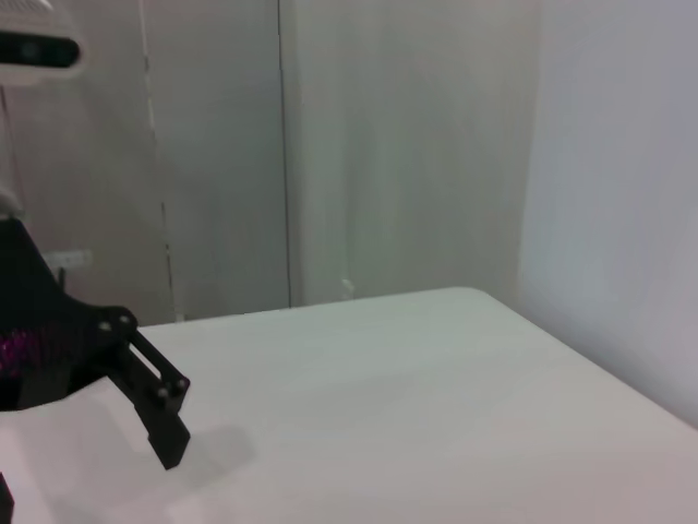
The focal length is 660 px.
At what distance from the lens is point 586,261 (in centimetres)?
68.1

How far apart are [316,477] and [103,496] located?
0.459ft

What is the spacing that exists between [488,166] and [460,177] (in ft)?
0.20

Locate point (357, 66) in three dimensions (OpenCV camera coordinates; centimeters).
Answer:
(0.1, -32.3, 108.2)

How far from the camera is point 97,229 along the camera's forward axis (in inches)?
53.24

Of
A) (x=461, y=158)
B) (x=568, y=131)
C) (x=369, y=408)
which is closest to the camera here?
(x=369, y=408)

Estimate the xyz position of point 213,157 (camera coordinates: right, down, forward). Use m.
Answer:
(-0.291, -0.215, 1.347)

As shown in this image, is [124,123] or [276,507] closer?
[276,507]

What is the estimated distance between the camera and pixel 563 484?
0.45 metres

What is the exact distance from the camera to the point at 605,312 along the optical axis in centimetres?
66.1

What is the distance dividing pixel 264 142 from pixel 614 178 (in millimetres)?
874

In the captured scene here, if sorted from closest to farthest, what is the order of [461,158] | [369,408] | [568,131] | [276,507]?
1. [276,507]
2. [369,408]
3. [568,131]
4. [461,158]

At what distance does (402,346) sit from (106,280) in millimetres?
949

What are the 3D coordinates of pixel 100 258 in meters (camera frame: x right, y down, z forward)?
(-0.529, -0.011, 1.376)

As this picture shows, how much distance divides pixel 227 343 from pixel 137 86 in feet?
2.63

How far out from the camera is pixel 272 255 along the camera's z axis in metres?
1.47

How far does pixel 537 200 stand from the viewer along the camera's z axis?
0.74 m

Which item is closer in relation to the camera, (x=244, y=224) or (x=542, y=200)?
(x=542, y=200)

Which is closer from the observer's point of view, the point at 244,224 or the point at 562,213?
the point at 562,213

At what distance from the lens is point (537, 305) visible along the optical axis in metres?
0.76

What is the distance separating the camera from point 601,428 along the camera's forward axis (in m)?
0.52

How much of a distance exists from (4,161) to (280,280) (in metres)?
0.59

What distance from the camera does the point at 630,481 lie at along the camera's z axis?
0.46 meters
